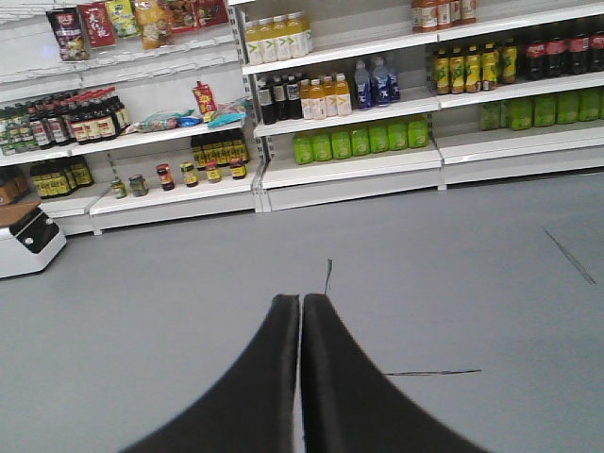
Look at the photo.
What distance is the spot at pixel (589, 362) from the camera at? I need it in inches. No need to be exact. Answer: 49 inches.
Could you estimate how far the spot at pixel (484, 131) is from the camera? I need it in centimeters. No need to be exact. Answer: 248 centimeters.
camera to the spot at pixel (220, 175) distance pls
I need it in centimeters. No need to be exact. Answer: 253 centimeters.
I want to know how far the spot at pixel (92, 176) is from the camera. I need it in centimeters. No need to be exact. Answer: 287 centimeters.
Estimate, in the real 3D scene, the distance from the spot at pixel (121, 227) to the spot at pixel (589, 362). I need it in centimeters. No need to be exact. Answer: 222 centimeters.
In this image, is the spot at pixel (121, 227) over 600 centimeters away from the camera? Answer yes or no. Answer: No.
